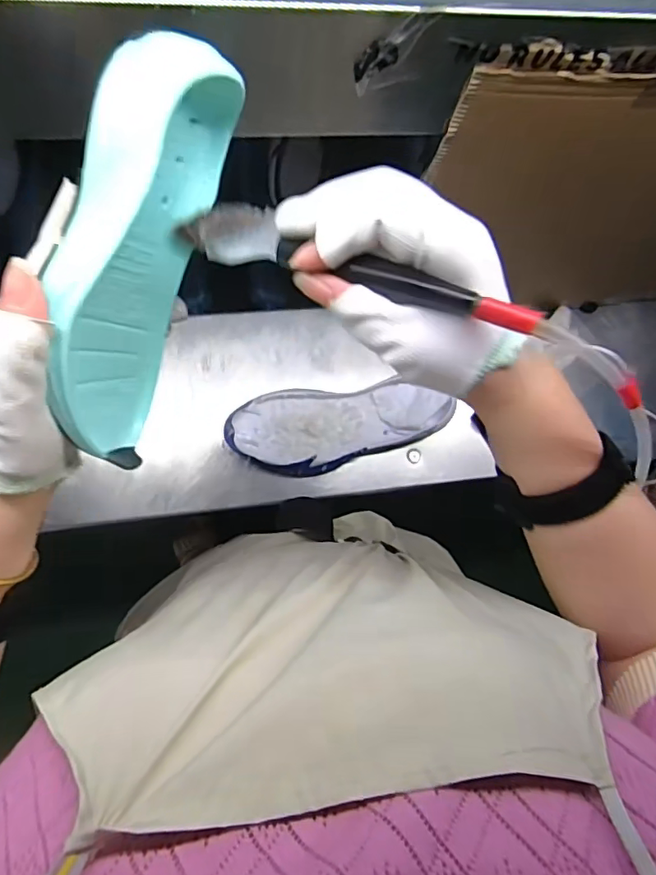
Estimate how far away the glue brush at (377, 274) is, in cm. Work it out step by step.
Opposite edges: (179, 228), (543, 314)
True span parallel to the image plane ≈ 17.3 cm
Span in pixels = √((543 − 179)² + (314 − 228)²) = 374 px
Focal length ≈ 550 px
Depth = focal length × true span ÷ span in pixels = 550 × 17.3 ÷ 374 = 25.4 cm
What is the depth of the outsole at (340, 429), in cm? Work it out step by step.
Opposite edges: (223, 436), (453, 415)
True span parallel to the image plane ≈ 27.3 cm
Span in pixels = √((453 − 223)² + (436 − 415)²) = 231 px
Depth = focal length × true span ÷ span in pixels = 550 × 27.3 ÷ 231 = 65.0 cm
